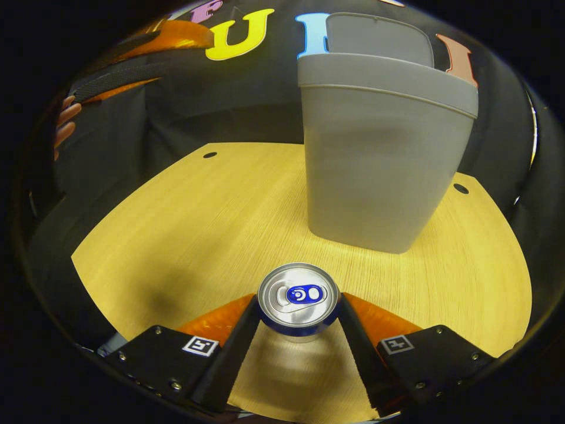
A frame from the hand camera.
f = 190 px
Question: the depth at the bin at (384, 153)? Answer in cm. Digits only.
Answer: 16.0

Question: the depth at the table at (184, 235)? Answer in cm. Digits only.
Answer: 31.2

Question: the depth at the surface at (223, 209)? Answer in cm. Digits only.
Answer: 36.3

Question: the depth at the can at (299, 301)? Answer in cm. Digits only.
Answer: 11.8

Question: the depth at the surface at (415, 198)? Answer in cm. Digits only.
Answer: 17.8

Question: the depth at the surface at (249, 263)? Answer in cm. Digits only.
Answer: 25.9

